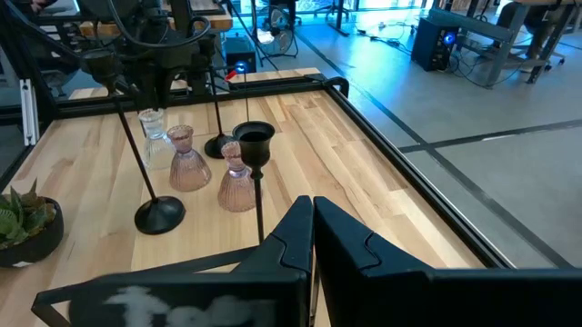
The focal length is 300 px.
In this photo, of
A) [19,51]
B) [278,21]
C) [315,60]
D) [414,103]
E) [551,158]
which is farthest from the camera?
[315,60]

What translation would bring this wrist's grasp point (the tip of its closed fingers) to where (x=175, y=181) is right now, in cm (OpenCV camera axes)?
(-18.8, 0.9, 36.9)

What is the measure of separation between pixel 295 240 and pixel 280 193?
1.521ft

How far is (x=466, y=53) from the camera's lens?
12.068ft

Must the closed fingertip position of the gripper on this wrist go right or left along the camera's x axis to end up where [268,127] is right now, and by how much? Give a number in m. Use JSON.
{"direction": "left", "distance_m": 0.024}

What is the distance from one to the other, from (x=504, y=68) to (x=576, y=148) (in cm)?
139.8

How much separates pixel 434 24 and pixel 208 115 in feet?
11.912

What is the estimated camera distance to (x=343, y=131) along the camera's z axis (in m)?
0.710

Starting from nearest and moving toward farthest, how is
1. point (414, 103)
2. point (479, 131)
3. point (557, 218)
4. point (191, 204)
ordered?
point (191, 204), point (557, 218), point (479, 131), point (414, 103)

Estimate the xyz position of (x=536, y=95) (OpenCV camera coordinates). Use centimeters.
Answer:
(265.0, -71.8, 310.8)

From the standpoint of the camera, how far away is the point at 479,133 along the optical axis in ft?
8.352

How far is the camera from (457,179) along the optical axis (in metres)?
2.064

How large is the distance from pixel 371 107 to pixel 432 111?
0.574 metres

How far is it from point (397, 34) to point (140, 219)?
5320mm

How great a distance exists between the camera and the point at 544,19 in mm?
3166

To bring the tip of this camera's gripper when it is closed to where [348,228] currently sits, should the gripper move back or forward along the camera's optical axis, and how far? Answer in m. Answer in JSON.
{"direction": "back", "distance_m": 0.030}

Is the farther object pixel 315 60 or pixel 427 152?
pixel 315 60

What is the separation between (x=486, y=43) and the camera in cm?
352.2

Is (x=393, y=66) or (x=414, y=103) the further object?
(x=393, y=66)

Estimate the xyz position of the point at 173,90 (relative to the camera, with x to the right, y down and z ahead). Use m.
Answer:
(-0.312, -0.204, 0.824)

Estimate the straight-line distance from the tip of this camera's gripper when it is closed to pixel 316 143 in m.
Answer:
0.563

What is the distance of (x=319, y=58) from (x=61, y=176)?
12.597 ft

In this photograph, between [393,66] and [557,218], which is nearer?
[557,218]

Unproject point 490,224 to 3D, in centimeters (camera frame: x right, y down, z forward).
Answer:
(120.6, 35.9, 173.8)

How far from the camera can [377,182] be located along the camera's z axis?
22.07 inches

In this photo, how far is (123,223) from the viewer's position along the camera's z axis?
473 millimetres

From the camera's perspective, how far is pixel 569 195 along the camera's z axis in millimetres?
1944
